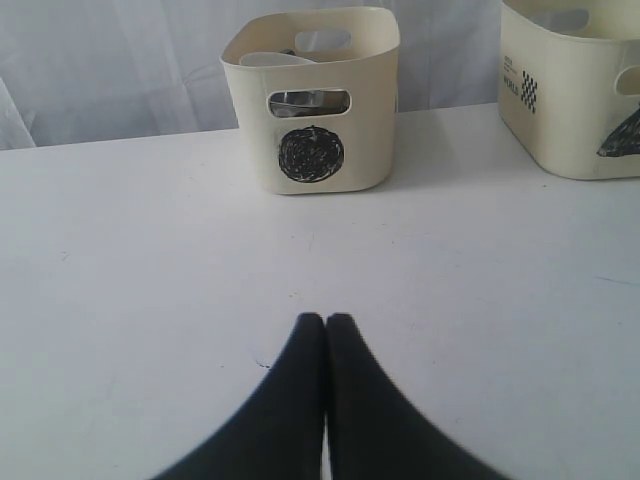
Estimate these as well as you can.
Prompt: Now find how far point column 113, row 322 is from point column 392, row 398. Measure in mm. Leave out the unit.
Response: 356

Prompt: What depth does the camera see point column 113, row 322 at, in mm? Leave out the unit.
Response: 387

Prompt: Estimate how far from the lens point column 54, row 192 is. Measure in mm. Leave out the unit.
Response: 598

Prompt: Estimate depth: point column 49, row 403. Measure in mm. Leave out the unit.
Response: 325

